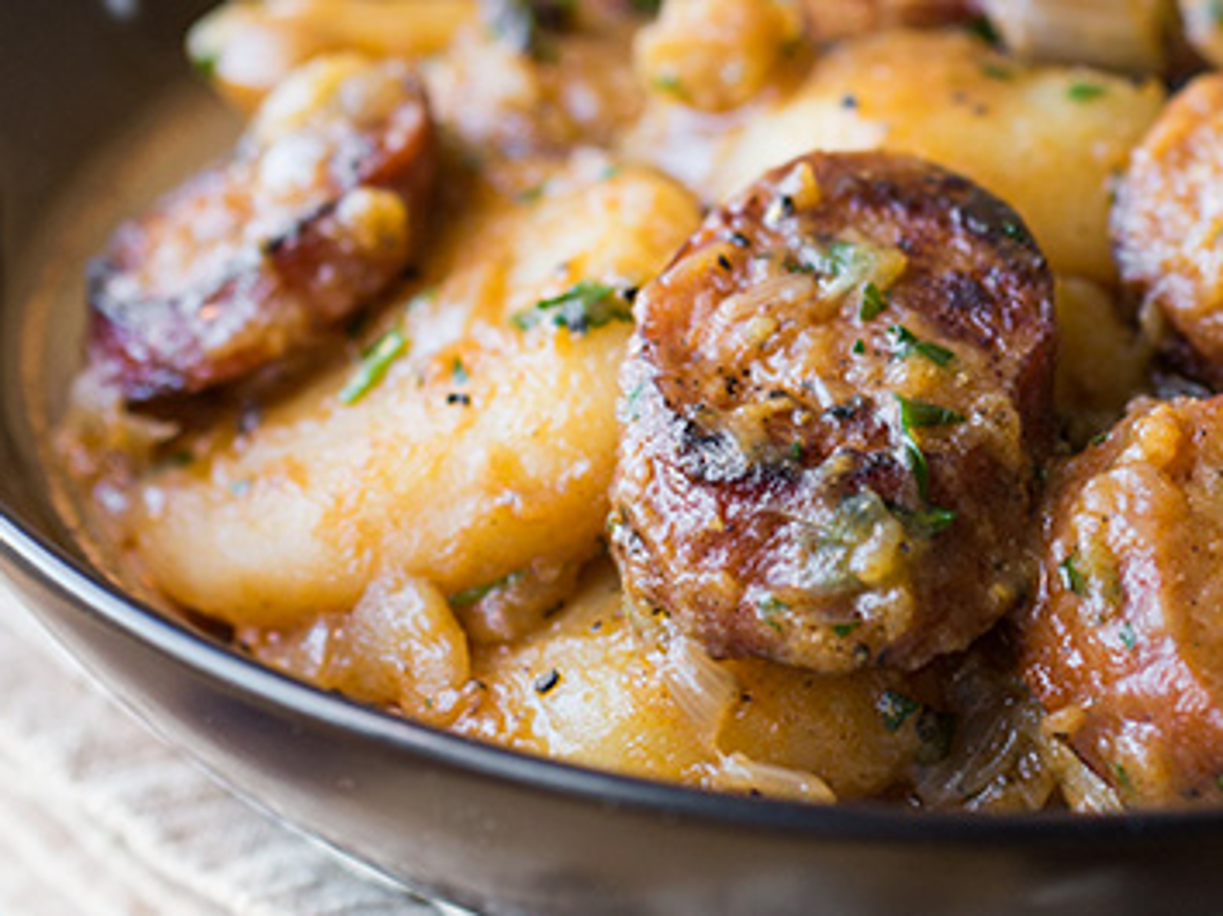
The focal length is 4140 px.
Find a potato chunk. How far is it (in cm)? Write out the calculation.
Position in the image: (426, 426)
Edge pixels: (191, 606), (696, 219)
Size in pixels = √((696 - 191)² + (606 - 219)²) = 636 px
True size ≈ 5.2 cm
Depth = focal length × true size / size in pixels = 4140 × 5.2 / 636 = 33.8 cm
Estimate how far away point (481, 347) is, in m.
0.340
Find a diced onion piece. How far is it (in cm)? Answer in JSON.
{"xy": [1083, 5], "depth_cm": 37.1}
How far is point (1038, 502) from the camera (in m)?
0.318
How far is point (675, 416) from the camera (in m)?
0.314
